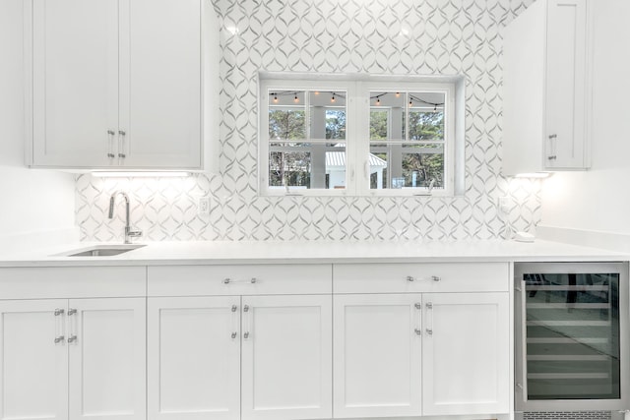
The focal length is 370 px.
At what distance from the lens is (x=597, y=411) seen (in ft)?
6.75

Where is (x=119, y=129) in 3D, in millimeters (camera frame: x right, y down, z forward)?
(-1054, -435, 2010)

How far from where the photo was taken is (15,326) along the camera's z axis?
1747 millimetres

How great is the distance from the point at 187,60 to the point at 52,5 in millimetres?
750

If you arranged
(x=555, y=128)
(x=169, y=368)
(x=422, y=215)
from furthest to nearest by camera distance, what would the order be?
(x=422, y=215) > (x=555, y=128) > (x=169, y=368)

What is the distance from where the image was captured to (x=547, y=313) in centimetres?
192

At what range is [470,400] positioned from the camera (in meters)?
1.89

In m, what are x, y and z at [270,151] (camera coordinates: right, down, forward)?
(-0.31, -0.40, 2.59)

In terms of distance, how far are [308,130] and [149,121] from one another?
1035 mm

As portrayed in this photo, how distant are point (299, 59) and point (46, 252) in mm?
1867

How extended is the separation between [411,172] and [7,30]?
2456mm

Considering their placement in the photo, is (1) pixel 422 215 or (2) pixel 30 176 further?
(1) pixel 422 215

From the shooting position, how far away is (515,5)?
8.29 ft

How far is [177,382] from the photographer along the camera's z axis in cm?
181

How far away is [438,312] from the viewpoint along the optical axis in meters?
1.88

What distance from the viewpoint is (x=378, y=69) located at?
2480 mm

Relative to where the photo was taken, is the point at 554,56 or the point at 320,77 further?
the point at 320,77

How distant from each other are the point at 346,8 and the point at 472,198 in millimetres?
1527

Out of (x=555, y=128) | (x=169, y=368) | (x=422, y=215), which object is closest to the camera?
(x=169, y=368)

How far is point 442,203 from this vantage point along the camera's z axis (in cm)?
253

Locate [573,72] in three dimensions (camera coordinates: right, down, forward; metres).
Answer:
(1.48, -0.79, 2.14)

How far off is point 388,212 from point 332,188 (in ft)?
1.38

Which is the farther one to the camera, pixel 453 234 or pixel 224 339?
pixel 453 234
